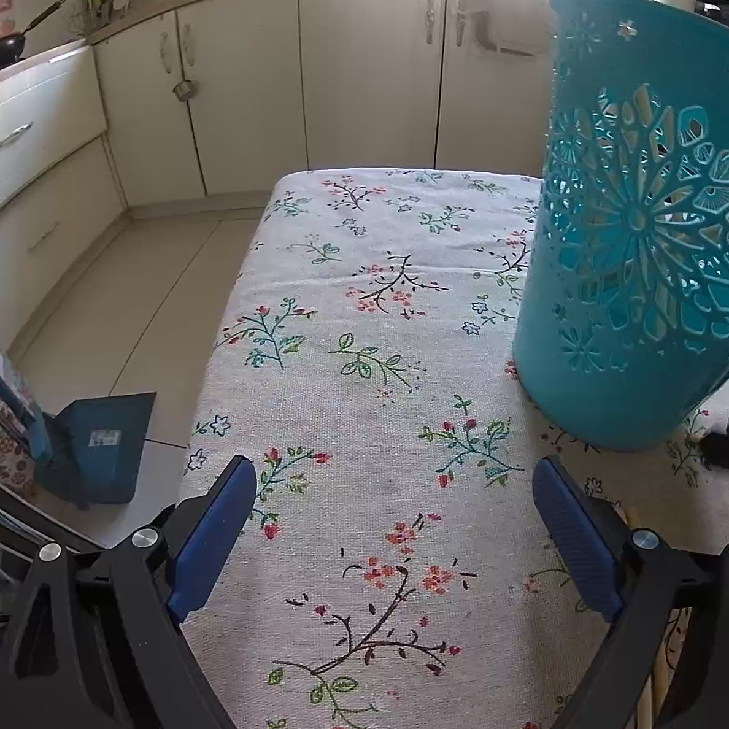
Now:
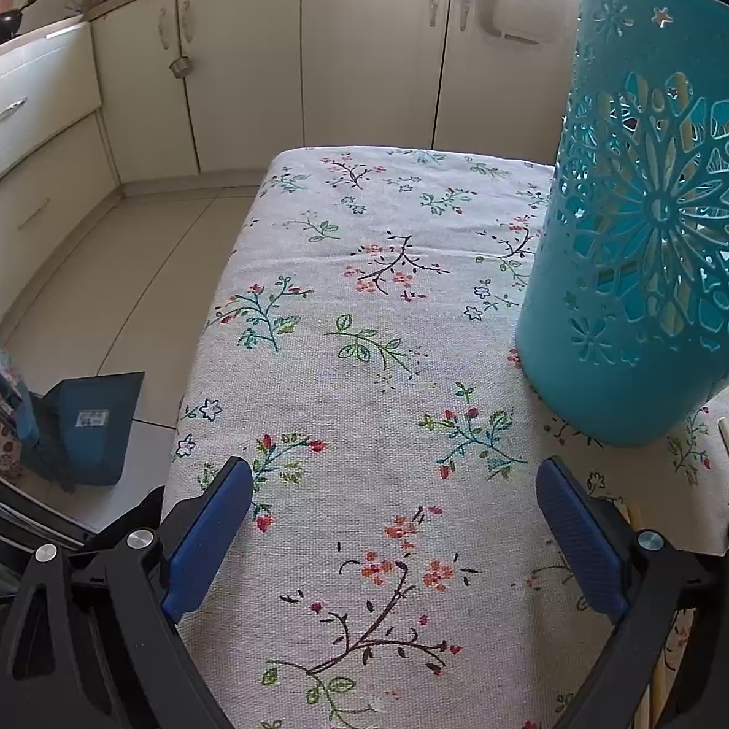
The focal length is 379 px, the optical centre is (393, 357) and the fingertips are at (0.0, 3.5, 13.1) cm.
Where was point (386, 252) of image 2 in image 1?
[387, 272]
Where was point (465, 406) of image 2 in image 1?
[463, 417]
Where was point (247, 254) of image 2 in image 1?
[253, 278]
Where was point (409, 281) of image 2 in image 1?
[408, 299]
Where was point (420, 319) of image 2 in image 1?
[419, 335]
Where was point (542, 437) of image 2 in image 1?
[538, 445]
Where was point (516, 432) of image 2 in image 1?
[513, 441]
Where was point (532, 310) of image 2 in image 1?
[525, 322]
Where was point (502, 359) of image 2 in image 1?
[499, 372]
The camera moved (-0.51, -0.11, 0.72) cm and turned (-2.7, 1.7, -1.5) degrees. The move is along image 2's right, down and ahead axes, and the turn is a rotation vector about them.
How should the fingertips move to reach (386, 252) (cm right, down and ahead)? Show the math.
In image 1: (387, 272)
Lens distortion: small
Corrected for the turn = (387, 272) rotated by (2.7, -1.7, 1.5) degrees = (378, 253)
Shift in x = 378 − 386 = -8 px, too small to triangulate
Depth by eye ≈ 20.4 cm
Right of the camera ≈ -0.4 cm
Down from the camera ≈ -5.8 cm
From the fingertips = (right, down, depth) − fingertips = (-0.4, -5.8, 20.4) − (0.0, 3.5, 13.1) = (-0.4, -9.3, 7.3) cm
Between the fingers? no
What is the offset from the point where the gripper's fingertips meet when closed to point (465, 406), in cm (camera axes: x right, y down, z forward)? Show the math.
In image 1: (463, 417)
Lens distortion: small
Corrected for the turn = (463, 417) rotated by (2.7, -1.7, 1.5) degrees = (450, 400)
Shift in x = 450 − 465 = -15 px
Pixels from centre = 450 − 393 = 57 px
Depth = (focal length × move right − pixels from centre × move ahead) / shift = (379 × (-0.51) − 57 × 0.72) / (-15) = (-193.29 − 41.04) / (-15) = -234.33 / (-15) = 15.6 cm
Right of the camera = (x − centre x) × depth / focal length = (465 − 393) × 15.6 / 379 = 3.0 cm
Down from the camera = (y − centre y) × depth / focal length = (406 − 357) × 15.6 / 379 = 2.0 cm
From the fingertips = (right, down, depth) − fingertips = (3.0, 2.0, 15.6) − (0.0, 3.5, 13.1) = (3.0, -1.5, 2.5) cm
Between the fingers? no
